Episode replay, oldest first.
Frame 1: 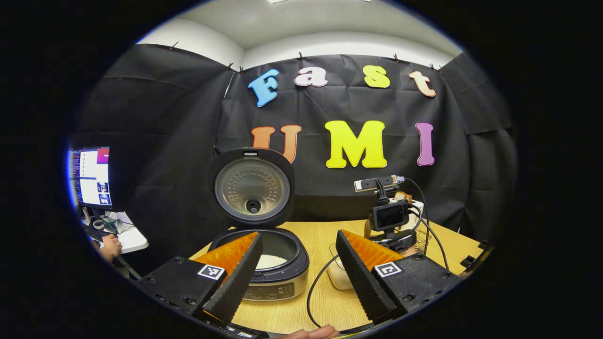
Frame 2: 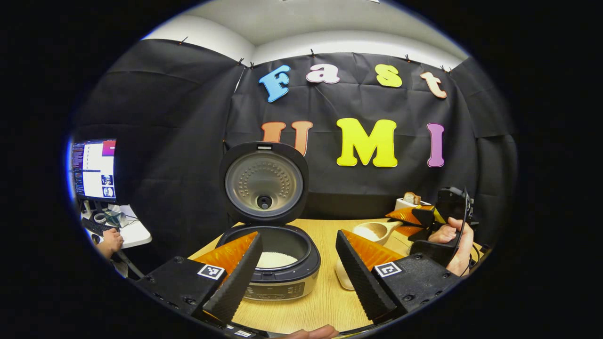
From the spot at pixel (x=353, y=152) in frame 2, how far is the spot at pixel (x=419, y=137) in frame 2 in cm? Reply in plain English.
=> In the real scene, the spot at pixel (x=353, y=152) in frame 2 and the spot at pixel (x=419, y=137) in frame 2 are separated by 42.0 centimeters, point to point.
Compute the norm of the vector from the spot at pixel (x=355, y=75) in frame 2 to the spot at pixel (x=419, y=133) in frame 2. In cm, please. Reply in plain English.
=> A straight line from the spot at pixel (x=355, y=75) in frame 2 to the spot at pixel (x=419, y=133) in frame 2 would be 55.7 centimeters long.
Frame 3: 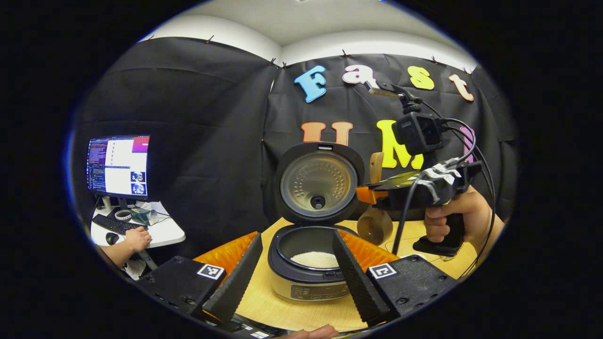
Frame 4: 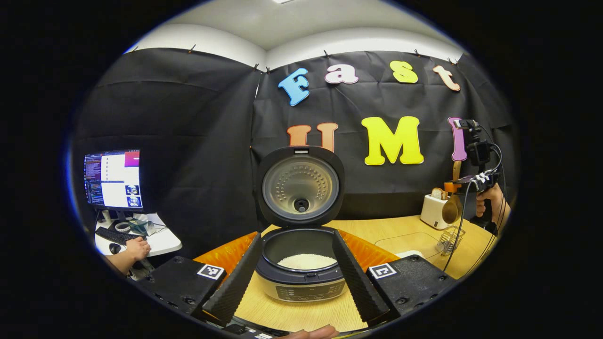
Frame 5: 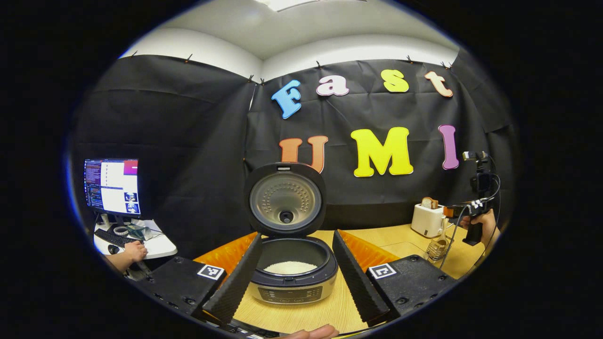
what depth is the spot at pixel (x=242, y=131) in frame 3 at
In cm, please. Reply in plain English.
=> The distance from the camera to the spot at pixel (x=242, y=131) in frame 3 is 86.4 centimeters.
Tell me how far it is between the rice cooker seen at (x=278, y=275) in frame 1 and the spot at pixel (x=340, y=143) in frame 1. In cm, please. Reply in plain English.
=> Measured in 3D, the distance from the rice cooker seen at (x=278, y=275) in frame 1 to the spot at pixel (x=340, y=143) in frame 1 is 74.5 centimeters.
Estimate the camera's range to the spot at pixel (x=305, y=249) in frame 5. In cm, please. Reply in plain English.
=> The camera's distance to the spot at pixel (x=305, y=249) in frame 5 comes out to 37.3 centimeters.
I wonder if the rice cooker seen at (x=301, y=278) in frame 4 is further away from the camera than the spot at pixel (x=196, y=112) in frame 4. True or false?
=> False.
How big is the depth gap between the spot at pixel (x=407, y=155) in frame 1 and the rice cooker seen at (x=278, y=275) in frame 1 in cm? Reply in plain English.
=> Relative to the rice cooker seen at (x=278, y=275) in frame 1, the spot at pixel (x=407, y=155) in frame 1 is further back by 48.1 centimeters.
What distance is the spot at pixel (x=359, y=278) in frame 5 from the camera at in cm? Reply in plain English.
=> Looking through the camera, the spot at pixel (x=359, y=278) in frame 5 is about 6.2 centimeters away.
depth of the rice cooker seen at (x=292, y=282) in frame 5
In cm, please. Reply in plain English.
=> The rice cooker seen at (x=292, y=282) in frame 5 has a depth from the camera of 19.7 centimeters.
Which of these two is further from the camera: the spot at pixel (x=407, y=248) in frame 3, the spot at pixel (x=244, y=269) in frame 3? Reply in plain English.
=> Of the spot at pixel (x=407, y=248) in frame 3 and the spot at pixel (x=244, y=269) in frame 3, the one with the larger depth is the spot at pixel (x=407, y=248) in frame 3.
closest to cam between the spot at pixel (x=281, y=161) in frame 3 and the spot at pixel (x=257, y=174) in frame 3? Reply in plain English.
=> Between the spot at pixel (x=281, y=161) in frame 3 and the spot at pixel (x=257, y=174) in frame 3, the one more in the foreground is the spot at pixel (x=281, y=161) in frame 3.
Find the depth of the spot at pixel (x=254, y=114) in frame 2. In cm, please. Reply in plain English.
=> The spot at pixel (x=254, y=114) in frame 2 sits 90.2 centimeters from the camera.
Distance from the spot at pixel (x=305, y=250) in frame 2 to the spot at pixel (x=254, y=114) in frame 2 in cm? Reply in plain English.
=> In the real scene, the spot at pixel (x=254, y=114) in frame 2 and the spot at pixel (x=305, y=250) in frame 2 are separated by 93.4 centimeters, point to point.
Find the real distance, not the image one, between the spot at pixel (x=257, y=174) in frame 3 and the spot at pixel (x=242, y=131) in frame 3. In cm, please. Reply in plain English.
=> The straight-line distance between the spot at pixel (x=257, y=174) in frame 3 and the spot at pixel (x=242, y=131) in frame 3 is 33.5 centimeters.
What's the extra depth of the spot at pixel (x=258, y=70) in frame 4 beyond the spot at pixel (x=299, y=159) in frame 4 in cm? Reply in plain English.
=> Compared with the spot at pixel (x=299, y=159) in frame 4, the spot at pixel (x=258, y=70) in frame 4 is farther from the lens by 63.6 centimeters.
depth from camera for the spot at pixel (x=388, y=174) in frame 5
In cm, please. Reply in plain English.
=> From the look of it, the spot at pixel (x=388, y=174) in frame 5 is 70.7 centimeters from the camera.
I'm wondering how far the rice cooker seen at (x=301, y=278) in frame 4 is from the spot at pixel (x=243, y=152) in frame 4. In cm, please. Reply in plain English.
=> Taking depth into account, the spot at pixel (x=243, y=152) in frame 4 and the rice cooker seen at (x=301, y=278) in frame 4 are 91.1 centimeters apart.
